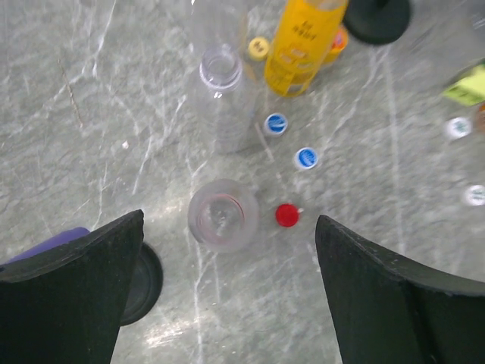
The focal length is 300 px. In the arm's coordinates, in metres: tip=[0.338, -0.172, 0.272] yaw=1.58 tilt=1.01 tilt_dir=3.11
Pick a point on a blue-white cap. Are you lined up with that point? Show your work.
Blue-white cap: pixel (305, 157)
Where the gripper would land if lowered straight down: (226, 221)
Gap right in the image ~ 0.105 m
Gap up in the image ~ 0.087 m
Image right, in the arm's axes = (cos(yaw), sin(yaw)) = (cos(1.58), sin(1.58)) = (-0.009, 1.000)
Image up, in the arm's axes = (-sin(yaw), cos(yaw)) = (-1.000, -0.009)
Move = gap right * image right + gap up * image up = 0.105 * (-0.009, 1.000) + 0.087 * (-1.000, -0.009) = (-0.088, 0.104) m
Goal = tip + move = (0.338, -0.172) + (-0.088, 0.104) = (0.250, -0.068) m
Length of the move = sqrt((-0.088)**2 + 0.104**2) = 0.136 m
Lined up (within 0.02 m)? 0.136 >= 0.02, so no
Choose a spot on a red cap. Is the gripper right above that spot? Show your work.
Red cap: pixel (286, 214)
Where the gripper would land if lowered straight down: (226, 221)
Gap right in the image ~ 0.079 m
Gap up in the image ~ 0.010 m
Image right, in the arm's axes = (cos(yaw), sin(yaw)) = (cos(1.58), sin(1.58)) = (-0.009, 1.000)
Image up, in the arm's axes = (-sin(yaw), cos(yaw)) = (-1.000, -0.009)
Move = gap right * image right + gap up * image up = 0.079 * (-0.009, 1.000) + 0.010 * (-1.000, -0.009) = (-0.011, 0.079) m
Goal = tip + move = (0.338, -0.172) + (-0.011, 0.079) = (0.327, -0.093) m
Length of the move = sqrt((-0.011)**2 + 0.079**2) = 0.080 m
Lined up (within 0.02 m)? 0.080 >= 0.02, so no
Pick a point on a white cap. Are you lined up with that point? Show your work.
White cap: pixel (458, 127)
Where the gripper would land if lowered straight down: (226, 221)
Gap right in the image ~ 0.327 m
Gap up in the image ~ 0.136 m
Image right, in the arm's axes = (cos(yaw), sin(yaw)) = (cos(1.58), sin(1.58)) = (-0.009, 1.000)
Image up, in the arm's axes = (-sin(yaw), cos(yaw)) = (-1.000, -0.009)
Move = gap right * image right + gap up * image up = 0.327 * (-0.009, 1.000) + 0.136 * (-1.000, -0.009) = (-0.139, 0.326) m
Goal = tip + move = (0.338, -0.172) + (-0.139, 0.326) = (0.199, 0.154) m
Length of the move = sqrt((-0.139)**2 + 0.326**2) = 0.354 m
Lined up (within 0.02 m)? 0.354 >= 0.02, so no
